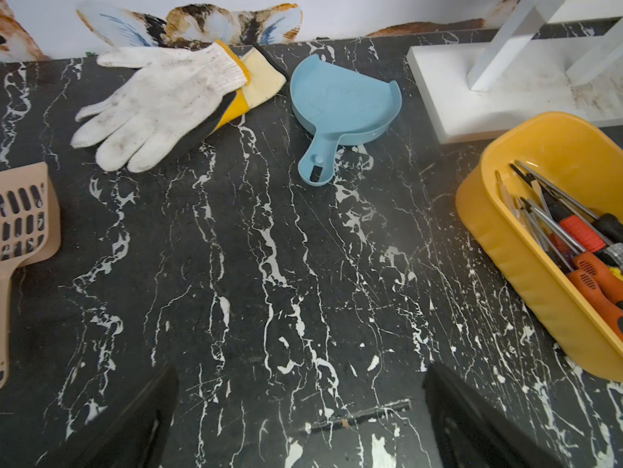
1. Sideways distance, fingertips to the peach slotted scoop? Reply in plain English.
About 308 mm to the left, I think.
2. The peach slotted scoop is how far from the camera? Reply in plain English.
Around 264 mm.
